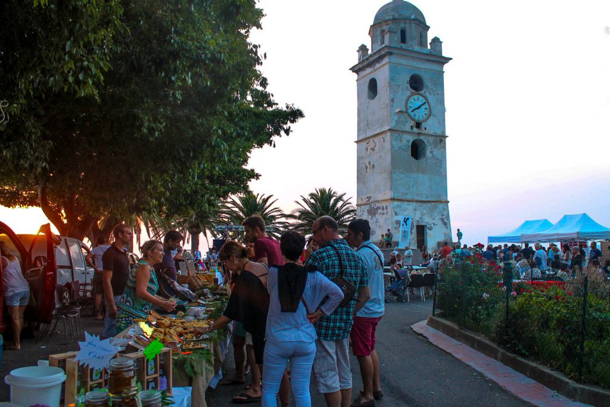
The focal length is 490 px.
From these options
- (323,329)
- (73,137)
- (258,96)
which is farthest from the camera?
(258,96)

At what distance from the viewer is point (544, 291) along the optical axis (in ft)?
27.5

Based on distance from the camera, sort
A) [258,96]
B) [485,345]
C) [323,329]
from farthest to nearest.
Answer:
[258,96] > [485,345] > [323,329]

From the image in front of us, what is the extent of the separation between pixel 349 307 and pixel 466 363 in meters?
3.81

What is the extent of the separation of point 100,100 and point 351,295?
753 cm

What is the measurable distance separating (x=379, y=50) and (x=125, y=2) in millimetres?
30336

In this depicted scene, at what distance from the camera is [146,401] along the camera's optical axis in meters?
3.05

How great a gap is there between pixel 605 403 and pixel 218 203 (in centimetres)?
4338

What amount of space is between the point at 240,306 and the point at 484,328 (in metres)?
5.52

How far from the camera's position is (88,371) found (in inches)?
131

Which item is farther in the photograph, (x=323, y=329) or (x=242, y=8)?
(x=242, y=8)

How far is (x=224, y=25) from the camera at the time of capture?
10.9 meters

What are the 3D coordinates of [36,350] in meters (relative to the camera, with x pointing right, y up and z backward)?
(-4.41, -2.42, -8.11)

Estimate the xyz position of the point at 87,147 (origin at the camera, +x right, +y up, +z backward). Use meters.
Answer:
(-5.14, 1.32, -11.66)

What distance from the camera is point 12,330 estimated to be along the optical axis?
26.3ft

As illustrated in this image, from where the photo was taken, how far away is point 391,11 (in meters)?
38.0

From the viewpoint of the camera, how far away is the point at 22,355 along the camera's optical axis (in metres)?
7.67

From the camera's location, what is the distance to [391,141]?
119 ft

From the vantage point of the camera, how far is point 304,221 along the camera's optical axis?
161ft

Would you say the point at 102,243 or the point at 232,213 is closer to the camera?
the point at 102,243

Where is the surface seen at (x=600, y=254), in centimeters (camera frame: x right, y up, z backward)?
(1124, -192, -1878)

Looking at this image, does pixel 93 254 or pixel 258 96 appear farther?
pixel 258 96

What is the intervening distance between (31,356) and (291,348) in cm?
564
